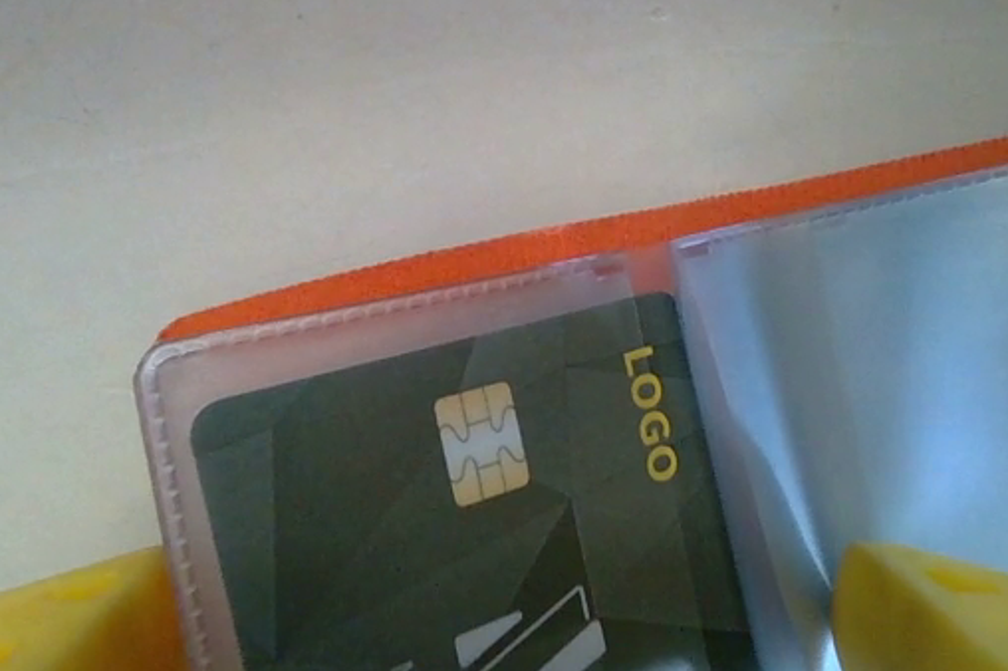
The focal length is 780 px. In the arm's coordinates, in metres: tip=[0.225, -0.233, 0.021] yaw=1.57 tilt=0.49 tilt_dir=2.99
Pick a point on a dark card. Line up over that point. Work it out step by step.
Dark card: at (467, 558)
Spot straight below the gripper: (518, 587)
Gap right in the image ≈ -0.007 m
Gap up in the image ≈ 0.007 m
Image right, in the arm's axes = (cos(yaw), sin(yaw)) = (cos(1.57), sin(1.57)) = (0.001, 1.000)
Image up, in the arm's axes = (-sin(yaw), cos(yaw)) = (-1.000, 0.001)
Move = gap right × image right + gap up × image up = -0.007 × (0.001, 1.000) + 0.007 × (-1.000, 0.001) = (-0.007, -0.007) m
Target = tip + move = (0.225, -0.233) + (-0.007, -0.007) = (0.218, -0.240) m
Length of the move = √((-0.007)² + (-0.007)²) = 0.010 m
Lined up to begin with (within 0.02 m)? 0.010 < 0.02, so yes
